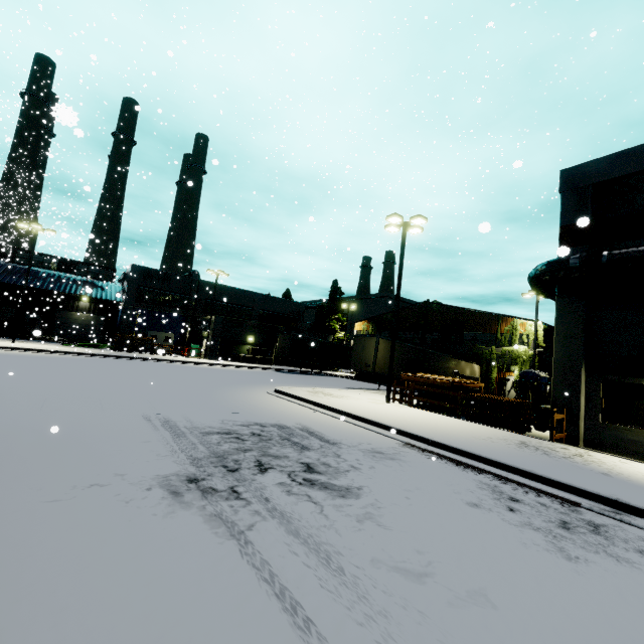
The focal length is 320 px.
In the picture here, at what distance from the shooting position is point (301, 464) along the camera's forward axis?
684 cm

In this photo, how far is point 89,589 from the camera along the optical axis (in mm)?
2912

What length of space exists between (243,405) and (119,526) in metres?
8.97

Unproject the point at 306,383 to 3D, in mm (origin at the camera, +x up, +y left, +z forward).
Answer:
(-4727, 1191, 24594)

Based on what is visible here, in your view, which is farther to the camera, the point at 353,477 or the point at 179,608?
the point at 353,477

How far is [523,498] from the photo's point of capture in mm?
6434

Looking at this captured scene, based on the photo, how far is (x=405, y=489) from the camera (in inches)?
242

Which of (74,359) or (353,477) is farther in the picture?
(74,359)

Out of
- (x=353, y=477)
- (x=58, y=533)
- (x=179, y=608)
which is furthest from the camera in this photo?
(x=353, y=477)

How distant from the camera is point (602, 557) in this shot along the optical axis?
178 inches

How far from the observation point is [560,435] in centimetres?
1162

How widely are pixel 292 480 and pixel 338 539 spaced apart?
189cm

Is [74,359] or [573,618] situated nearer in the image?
[573,618]

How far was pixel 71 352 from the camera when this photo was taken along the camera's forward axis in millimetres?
24797

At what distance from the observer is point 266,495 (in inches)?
204

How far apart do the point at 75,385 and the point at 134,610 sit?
41.7ft

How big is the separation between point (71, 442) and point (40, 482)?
79.4 inches

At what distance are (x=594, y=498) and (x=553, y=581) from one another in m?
3.80

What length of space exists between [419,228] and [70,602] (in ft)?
61.2

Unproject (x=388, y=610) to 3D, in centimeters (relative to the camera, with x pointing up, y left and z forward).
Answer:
(-276, -64, 308)

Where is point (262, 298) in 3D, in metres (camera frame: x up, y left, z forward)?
(3.54, 8.97, 48.25)

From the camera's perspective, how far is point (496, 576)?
3826 millimetres

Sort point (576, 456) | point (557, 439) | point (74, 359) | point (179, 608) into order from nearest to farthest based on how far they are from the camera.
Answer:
point (179, 608), point (576, 456), point (557, 439), point (74, 359)
